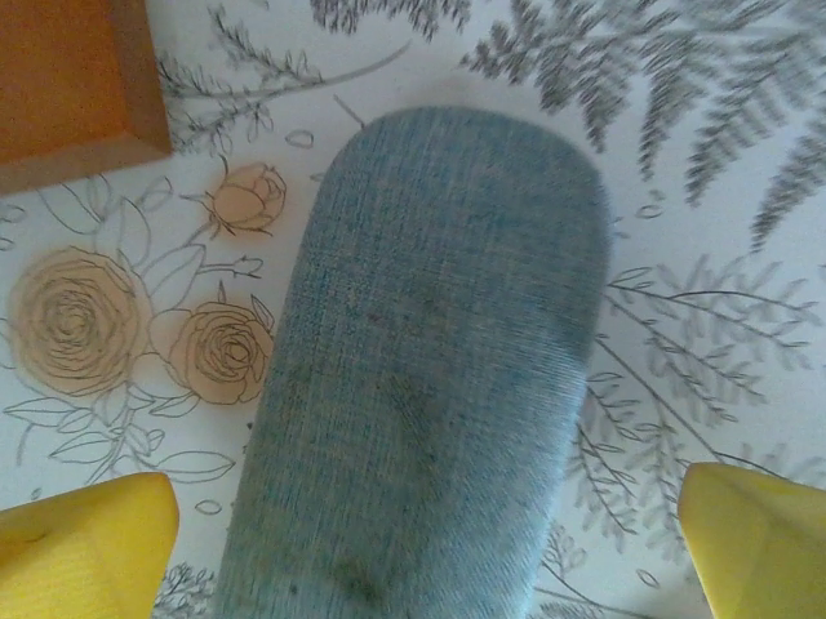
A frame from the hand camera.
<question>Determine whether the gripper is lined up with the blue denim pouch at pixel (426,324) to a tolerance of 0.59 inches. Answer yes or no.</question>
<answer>no</answer>
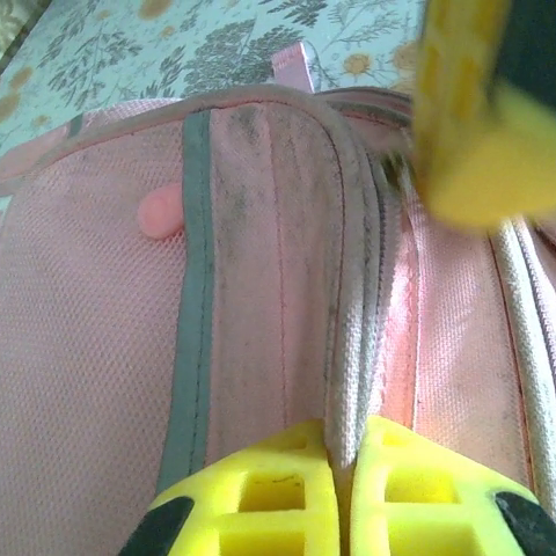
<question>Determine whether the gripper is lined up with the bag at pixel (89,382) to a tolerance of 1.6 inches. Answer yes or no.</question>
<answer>no</answer>
